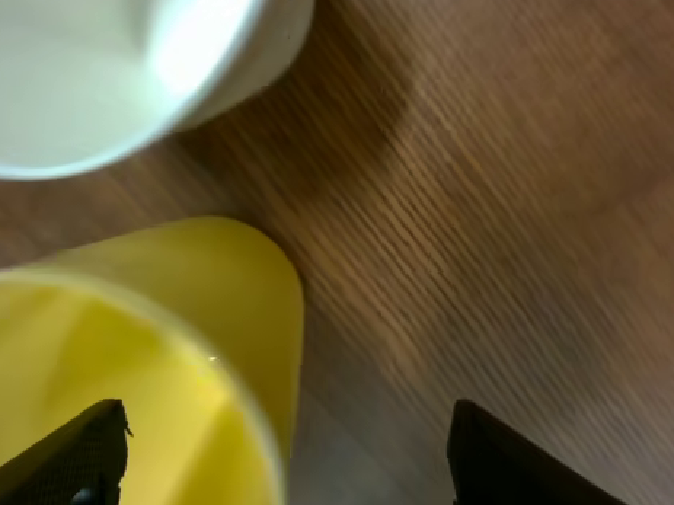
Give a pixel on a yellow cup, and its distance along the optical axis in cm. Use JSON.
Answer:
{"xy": [115, 373], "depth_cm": 13.7}

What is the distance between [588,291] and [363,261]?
6.7cm

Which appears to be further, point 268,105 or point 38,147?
point 268,105

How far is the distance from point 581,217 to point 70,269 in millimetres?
132

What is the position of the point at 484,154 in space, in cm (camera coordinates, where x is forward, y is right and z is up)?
(13.9, 4.1, 2.8)

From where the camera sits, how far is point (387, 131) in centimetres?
14.0

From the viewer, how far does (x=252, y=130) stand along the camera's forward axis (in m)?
0.14

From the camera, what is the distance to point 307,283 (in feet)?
0.51

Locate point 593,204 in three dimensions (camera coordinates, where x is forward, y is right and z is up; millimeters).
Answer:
(140, 72, 14)

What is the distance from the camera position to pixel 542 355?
0.15 meters

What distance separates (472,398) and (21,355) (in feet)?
0.44

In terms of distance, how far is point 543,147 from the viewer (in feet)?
0.45

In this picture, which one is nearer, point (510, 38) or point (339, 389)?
point (510, 38)

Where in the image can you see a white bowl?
(42, 66)

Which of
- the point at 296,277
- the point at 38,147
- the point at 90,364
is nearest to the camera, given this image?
the point at 38,147

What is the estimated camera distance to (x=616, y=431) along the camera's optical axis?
0.16 meters

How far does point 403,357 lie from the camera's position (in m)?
0.16

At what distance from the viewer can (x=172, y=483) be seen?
0.404ft
